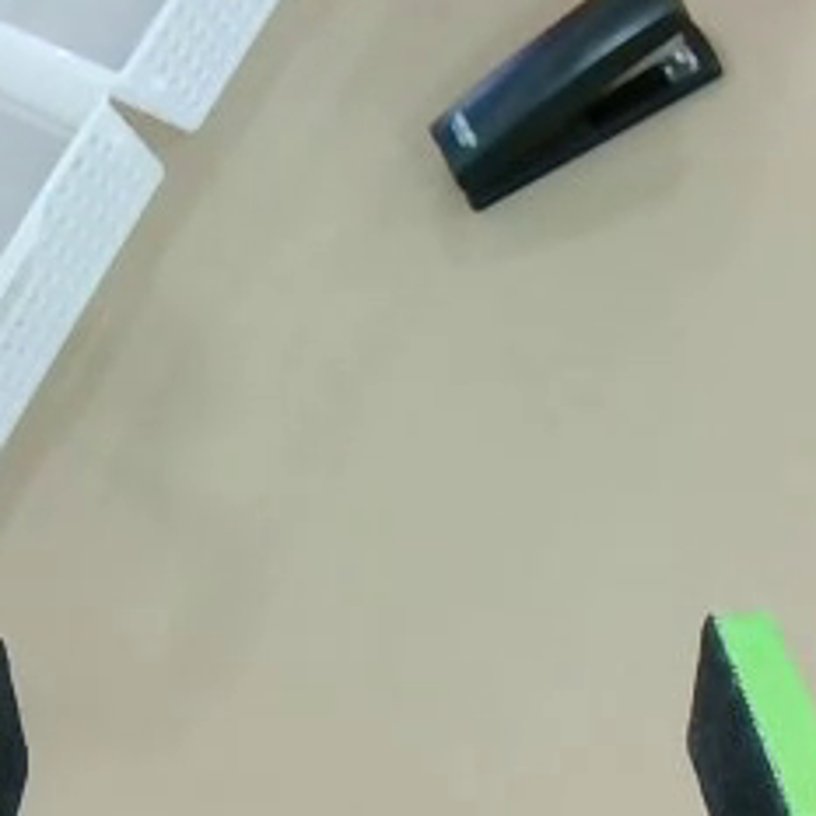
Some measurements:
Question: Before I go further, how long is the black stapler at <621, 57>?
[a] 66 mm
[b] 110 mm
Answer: b

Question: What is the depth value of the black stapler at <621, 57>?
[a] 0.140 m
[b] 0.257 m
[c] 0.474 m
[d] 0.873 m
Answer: c

